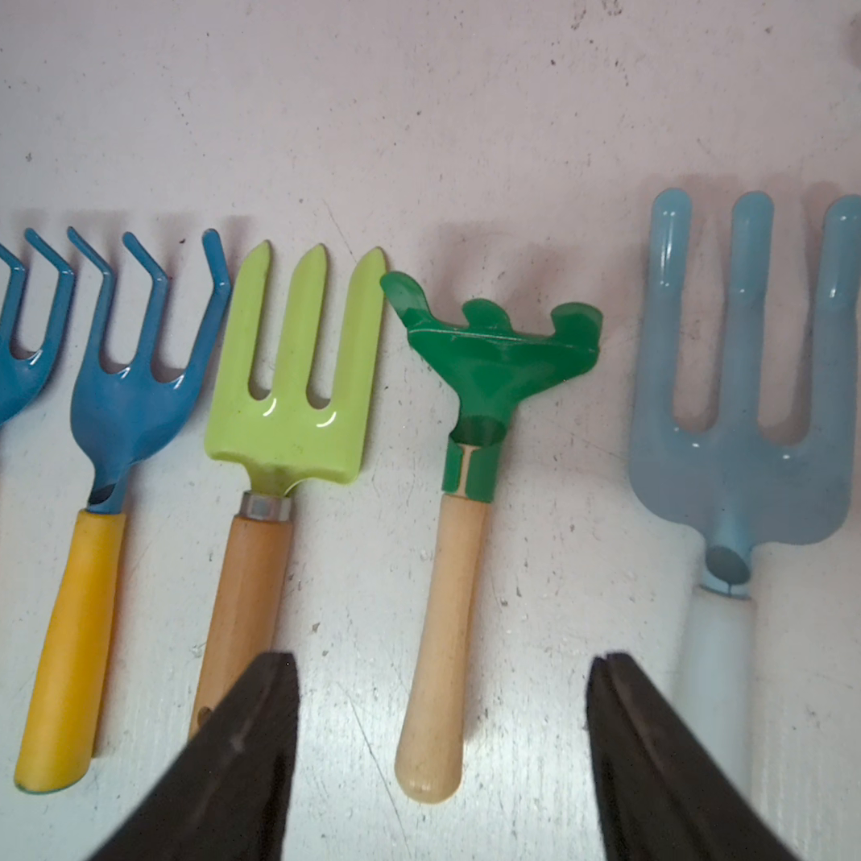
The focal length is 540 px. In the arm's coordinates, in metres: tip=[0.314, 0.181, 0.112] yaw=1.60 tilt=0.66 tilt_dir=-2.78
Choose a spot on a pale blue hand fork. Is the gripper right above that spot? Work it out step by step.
Pale blue hand fork: at (750, 490)
Going straight down, the gripper lands at: (531, 577)
Error right in the image ≈ 0.070 m
Error up in the image ≈ 0.030 m
Image right, in the arm's axes = (cos(yaw), sin(yaw)) = (cos(1.60), sin(1.60)) = (-0.029, 1.000)
Image up, in the arm's axes = (-sin(yaw), cos(yaw)) = (-1.000, -0.029)
Move = error right * image right + error up * image up = 0.070 * (-0.029, 1.000) + 0.030 * (-1.000, -0.029) = (-0.032, 0.069) m
Target = tip + move = (0.314, 0.181) + (-0.032, 0.069) = (0.282, 0.250) m
Length of the move = sqrt((-0.032)^2 + 0.069^2) = 0.076 m
Lined up (within 0.02 m)? 0.076 >= 0.02, so no
